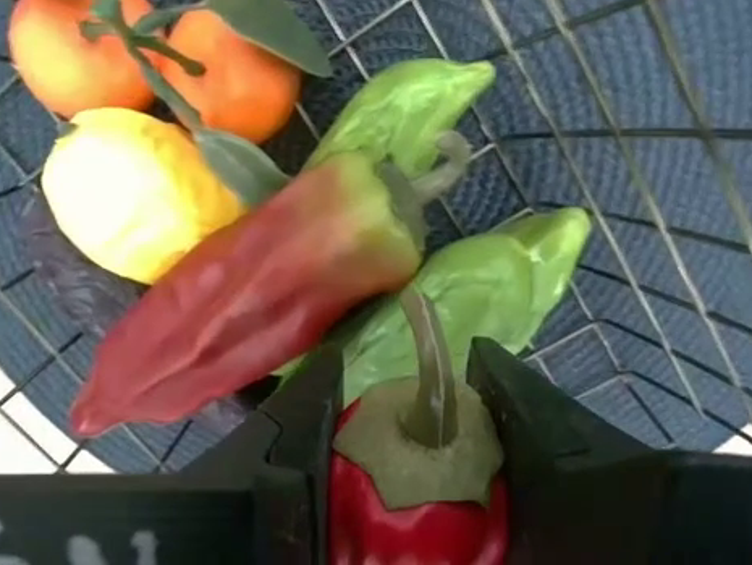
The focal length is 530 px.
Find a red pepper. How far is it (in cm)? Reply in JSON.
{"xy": [322, 250], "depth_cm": 13.3}
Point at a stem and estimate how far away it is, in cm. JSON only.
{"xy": [429, 420], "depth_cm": 7.8}
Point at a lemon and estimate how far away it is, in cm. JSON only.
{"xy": [138, 198], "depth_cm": 15.2}
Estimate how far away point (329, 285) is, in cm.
13.8
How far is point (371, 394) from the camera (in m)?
0.087
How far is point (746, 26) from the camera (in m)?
0.170
